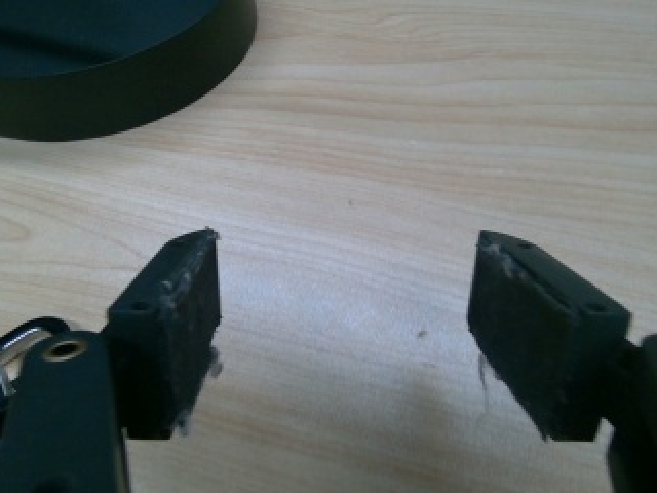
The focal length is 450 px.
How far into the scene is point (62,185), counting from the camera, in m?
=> The camera is 0.159 meters from point (62,185).
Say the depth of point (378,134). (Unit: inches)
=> That's 6.8 inches.
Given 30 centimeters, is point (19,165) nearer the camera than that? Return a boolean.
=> True
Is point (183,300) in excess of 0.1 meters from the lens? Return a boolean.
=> False
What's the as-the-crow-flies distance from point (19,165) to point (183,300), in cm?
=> Just about 13.7 centimeters.
